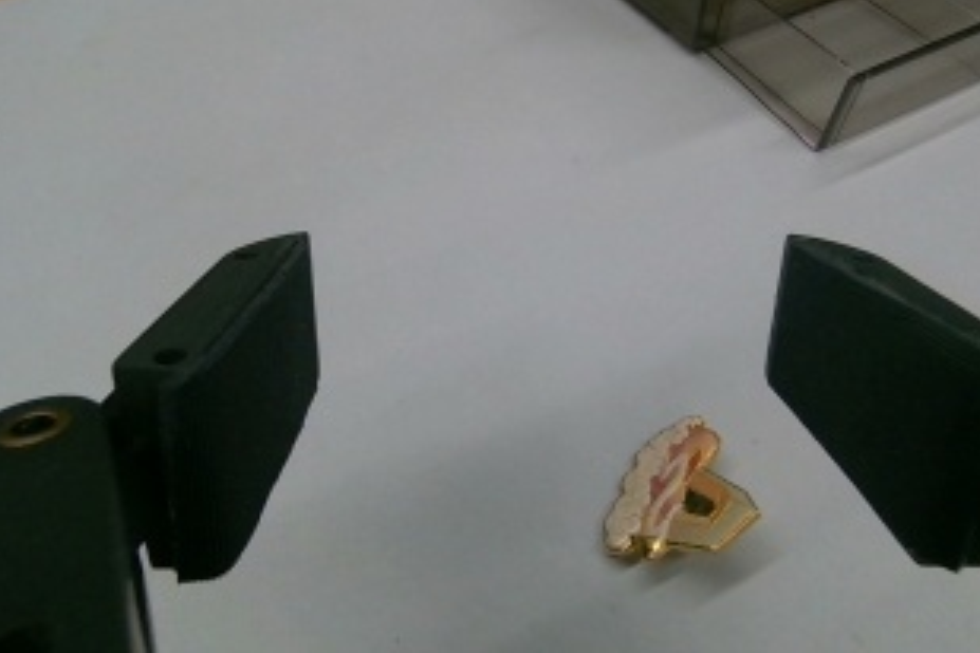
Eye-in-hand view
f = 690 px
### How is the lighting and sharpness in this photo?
The lighting is dim and the picture is slightly soft and grainy.

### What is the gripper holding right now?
Nothing, its jaws are open and empty.

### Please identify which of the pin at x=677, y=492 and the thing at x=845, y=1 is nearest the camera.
pin

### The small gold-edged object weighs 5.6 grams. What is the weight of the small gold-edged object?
5.6 grams

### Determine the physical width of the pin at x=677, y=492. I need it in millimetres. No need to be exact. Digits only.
28

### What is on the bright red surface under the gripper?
The surface is white or pale grey, not red.

